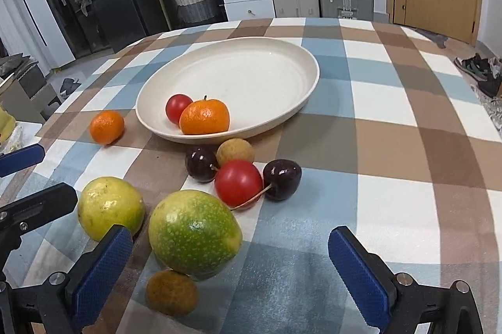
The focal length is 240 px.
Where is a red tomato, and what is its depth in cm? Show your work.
Pixel: (238, 181)
Edge pixels: (225, 163), (248, 200)
Apparent size = √((248 - 225)² + (200 - 163)²) = 44 px
Physical size ≈ 3.1 cm
Distance = focal length × physical size / apparent size = 240 × 3.1 / 44 = 16.9 cm
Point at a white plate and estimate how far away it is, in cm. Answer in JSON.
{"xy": [265, 79], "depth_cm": 28.0}
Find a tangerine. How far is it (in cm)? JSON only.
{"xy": [108, 123], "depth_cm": 25.2}
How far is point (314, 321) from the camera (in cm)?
11.5
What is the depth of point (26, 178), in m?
0.28
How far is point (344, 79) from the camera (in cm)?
26.1
